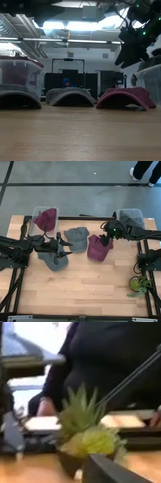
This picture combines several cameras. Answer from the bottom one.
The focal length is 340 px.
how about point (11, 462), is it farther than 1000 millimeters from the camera no
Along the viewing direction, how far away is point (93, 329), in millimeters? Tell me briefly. In this image, the depth of point (93, 329) is roughly 1300 millimeters.
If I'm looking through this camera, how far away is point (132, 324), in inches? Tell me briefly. From the lens, point (132, 324) is about 47.8 inches away.
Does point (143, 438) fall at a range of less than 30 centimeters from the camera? no
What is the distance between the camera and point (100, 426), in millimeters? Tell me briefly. Point (100, 426) is at a depth of 599 millimeters.
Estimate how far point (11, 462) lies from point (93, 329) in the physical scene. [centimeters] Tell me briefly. A string stretched from point (93, 329) to point (11, 462) would measure 79.1 centimeters.
